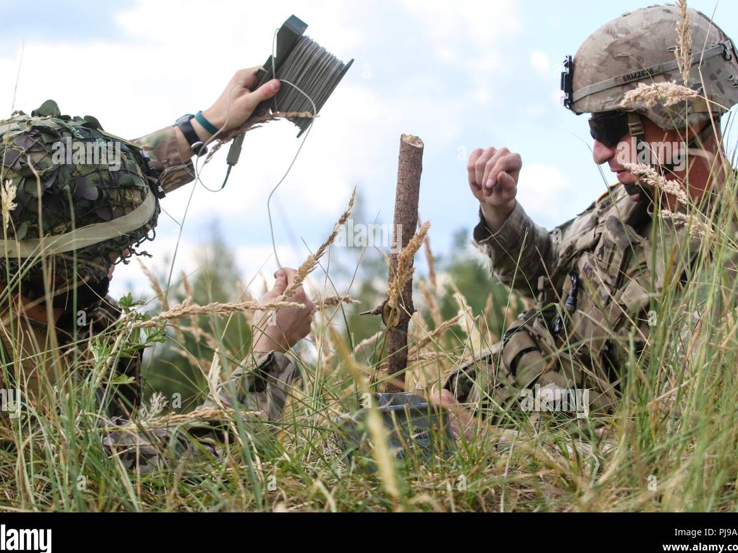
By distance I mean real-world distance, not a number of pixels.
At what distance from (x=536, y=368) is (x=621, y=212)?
105 centimetres

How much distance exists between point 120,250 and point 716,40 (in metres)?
3.01

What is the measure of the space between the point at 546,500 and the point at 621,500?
6.6 inches

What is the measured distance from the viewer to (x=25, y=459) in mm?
2068

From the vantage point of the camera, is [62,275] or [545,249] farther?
[545,249]

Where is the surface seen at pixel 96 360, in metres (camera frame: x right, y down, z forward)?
(-0.77, 0.24, 2.10)

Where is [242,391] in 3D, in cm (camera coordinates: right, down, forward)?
(-42, 38, 246)

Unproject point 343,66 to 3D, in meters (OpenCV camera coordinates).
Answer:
(-0.12, -0.97, 3.39)

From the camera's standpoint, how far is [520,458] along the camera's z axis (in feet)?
6.85

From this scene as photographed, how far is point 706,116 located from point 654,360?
2.02 m

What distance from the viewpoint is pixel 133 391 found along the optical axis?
3117mm

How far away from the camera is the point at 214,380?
2.03 metres

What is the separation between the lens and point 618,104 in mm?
3617

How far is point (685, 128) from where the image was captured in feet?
12.0

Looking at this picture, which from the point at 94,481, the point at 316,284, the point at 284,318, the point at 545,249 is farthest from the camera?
the point at 545,249

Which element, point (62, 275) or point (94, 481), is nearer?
point (94, 481)

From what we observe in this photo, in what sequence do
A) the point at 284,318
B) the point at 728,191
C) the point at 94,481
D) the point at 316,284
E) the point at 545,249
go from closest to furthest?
the point at 94,481, the point at 728,191, the point at 284,318, the point at 316,284, the point at 545,249

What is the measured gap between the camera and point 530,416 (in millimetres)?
2412

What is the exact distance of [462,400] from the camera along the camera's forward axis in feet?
12.5

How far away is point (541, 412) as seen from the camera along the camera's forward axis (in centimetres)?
245

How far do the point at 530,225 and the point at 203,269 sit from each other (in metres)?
2.03

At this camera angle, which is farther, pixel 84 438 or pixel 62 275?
pixel 62 275

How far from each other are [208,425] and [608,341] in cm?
225
